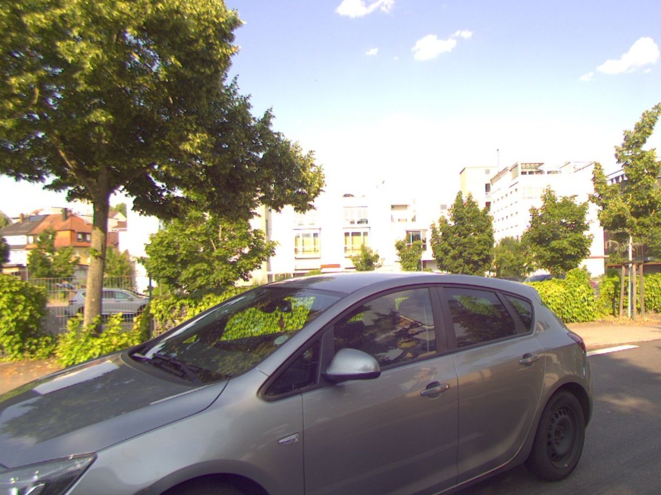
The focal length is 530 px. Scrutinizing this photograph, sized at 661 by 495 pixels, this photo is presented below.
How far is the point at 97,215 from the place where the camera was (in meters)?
8.42

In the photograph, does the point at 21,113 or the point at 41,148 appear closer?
the point at 21,113

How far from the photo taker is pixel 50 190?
9789 mm

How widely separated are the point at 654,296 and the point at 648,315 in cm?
191

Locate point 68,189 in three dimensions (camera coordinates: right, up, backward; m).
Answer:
(-4.58, 0.97, -9.88)

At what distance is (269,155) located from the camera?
9.81 metres

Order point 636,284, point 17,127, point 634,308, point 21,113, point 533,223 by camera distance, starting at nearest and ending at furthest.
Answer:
point 17,127 → point 21,113 → point 634,308 → point 636,284 → point 533,223

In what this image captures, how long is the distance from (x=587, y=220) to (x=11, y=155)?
24.4 meters

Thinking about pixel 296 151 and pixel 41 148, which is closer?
pixel 41 148

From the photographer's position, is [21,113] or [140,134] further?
[140,134]

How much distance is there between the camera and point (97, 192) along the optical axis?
333 inches

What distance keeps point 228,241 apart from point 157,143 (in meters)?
11.1

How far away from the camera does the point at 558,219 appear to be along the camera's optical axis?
2479 cm

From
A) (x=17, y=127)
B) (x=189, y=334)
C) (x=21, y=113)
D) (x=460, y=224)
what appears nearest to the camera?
(x=189, y=334)

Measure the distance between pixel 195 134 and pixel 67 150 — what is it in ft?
7.24

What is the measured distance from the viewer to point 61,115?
24.0ft

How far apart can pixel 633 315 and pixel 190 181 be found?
11965 mm

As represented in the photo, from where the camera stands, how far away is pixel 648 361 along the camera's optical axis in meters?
8.18

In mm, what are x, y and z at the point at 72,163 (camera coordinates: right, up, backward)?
(-3787, 1193, -8301)

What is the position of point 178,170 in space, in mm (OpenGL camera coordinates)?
(-2082, 1024, -7646)

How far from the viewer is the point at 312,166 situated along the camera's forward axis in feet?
33.4

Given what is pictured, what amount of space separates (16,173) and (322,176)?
5.27m

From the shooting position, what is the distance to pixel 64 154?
324 inches
